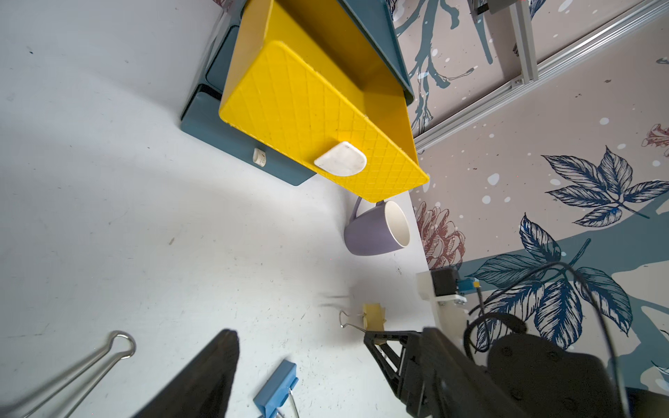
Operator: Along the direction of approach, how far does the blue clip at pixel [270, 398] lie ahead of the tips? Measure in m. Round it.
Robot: 0.07 m or so.
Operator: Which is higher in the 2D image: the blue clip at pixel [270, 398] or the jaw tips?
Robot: In the 2D image, the jaw tips appear higher than the blue clip at pixel [270, 398].
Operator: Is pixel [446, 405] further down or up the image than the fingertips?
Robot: Pixel [446, 405] is further down in the image.
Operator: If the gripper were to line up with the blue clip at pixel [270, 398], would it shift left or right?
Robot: Left!
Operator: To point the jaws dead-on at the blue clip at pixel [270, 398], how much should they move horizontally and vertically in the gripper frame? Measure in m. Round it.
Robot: Move 0.06 m to the left and 0.19 m down.
